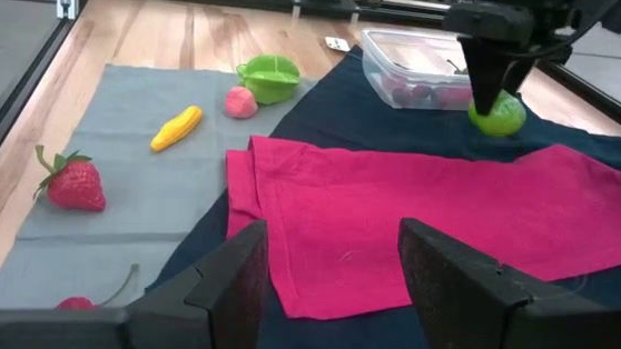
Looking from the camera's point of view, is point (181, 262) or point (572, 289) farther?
point (572, 289)

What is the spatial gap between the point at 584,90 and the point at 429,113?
0.338 meters

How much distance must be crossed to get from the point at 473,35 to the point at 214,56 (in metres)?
0.294

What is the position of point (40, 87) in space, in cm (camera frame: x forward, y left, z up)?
(32.6, 25.1, 8.1)

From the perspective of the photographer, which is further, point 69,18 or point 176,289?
point 69,18

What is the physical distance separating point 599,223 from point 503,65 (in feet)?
0.535

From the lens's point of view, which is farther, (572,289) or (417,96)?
(417,96)

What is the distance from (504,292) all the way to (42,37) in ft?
1.642

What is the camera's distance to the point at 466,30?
27.5cm

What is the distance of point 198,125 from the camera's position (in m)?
0.325

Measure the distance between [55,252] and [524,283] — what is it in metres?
0.236

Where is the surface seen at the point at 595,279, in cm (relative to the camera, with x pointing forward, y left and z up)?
(27.5, -21.4, -7.9)

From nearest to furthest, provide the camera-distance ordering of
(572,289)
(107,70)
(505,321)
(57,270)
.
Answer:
(505,321)
(57,270)
(572,289)
(107,70)

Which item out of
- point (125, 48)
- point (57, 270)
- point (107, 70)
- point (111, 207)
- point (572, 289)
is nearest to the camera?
point (57, 270)

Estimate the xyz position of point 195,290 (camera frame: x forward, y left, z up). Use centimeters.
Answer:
(6.3, 2.0, -2.1)

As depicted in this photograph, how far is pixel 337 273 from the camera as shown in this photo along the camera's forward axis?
229mm

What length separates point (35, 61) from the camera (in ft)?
1.161

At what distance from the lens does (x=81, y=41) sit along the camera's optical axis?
0.403 metres

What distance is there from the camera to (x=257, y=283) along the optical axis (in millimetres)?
87

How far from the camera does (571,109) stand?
532 millimetres

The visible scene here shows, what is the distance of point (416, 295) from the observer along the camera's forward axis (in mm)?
94

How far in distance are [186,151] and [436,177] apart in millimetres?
217

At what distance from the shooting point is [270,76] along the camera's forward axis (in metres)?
0.352
